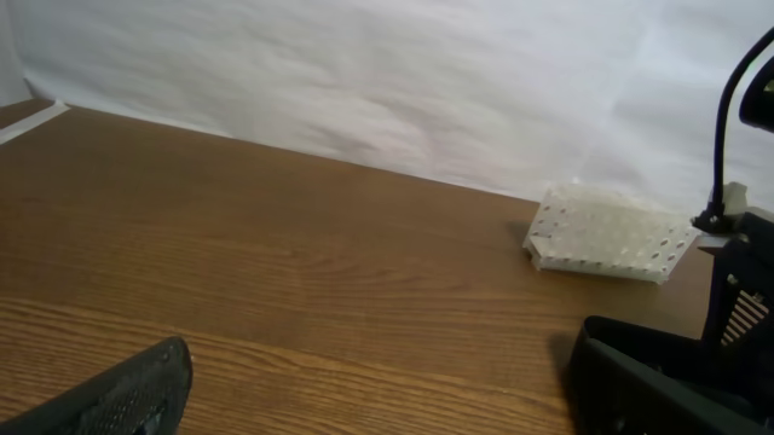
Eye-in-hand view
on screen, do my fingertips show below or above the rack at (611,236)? Below
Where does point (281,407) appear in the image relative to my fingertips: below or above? Below
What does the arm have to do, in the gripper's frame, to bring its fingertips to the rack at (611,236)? Right: 9.8 in, then down: 5.8 in, then forward: 13.5 in
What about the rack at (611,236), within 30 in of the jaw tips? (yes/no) Yes
